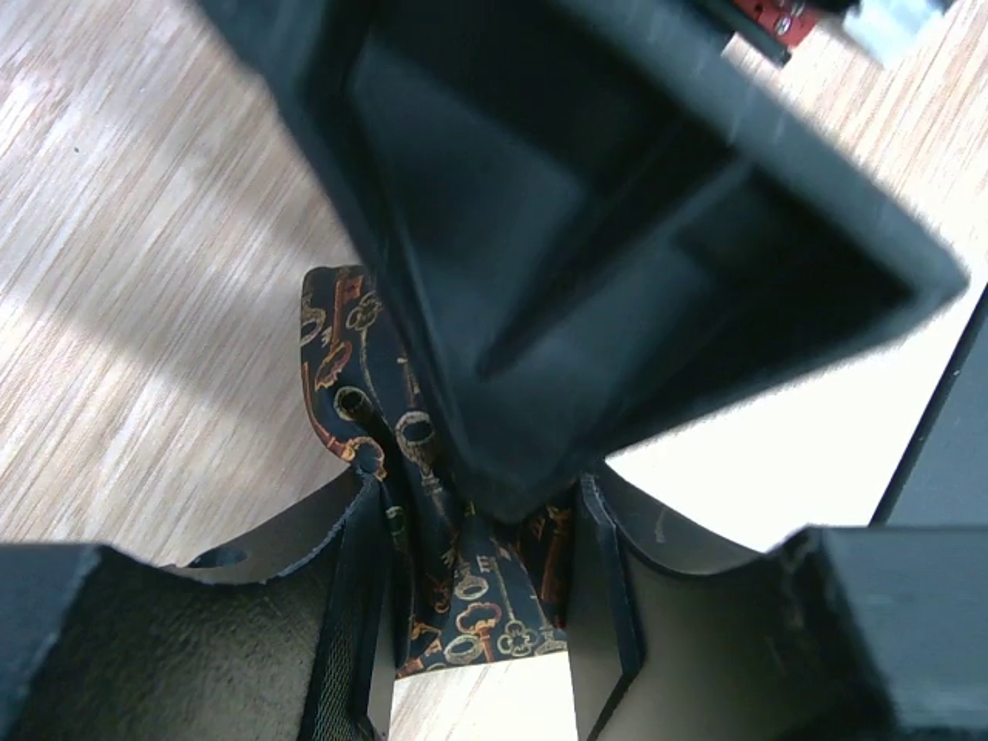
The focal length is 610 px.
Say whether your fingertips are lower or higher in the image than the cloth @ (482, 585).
higher
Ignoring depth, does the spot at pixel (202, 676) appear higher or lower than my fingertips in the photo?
lower
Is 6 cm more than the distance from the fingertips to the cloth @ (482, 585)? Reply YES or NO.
YES
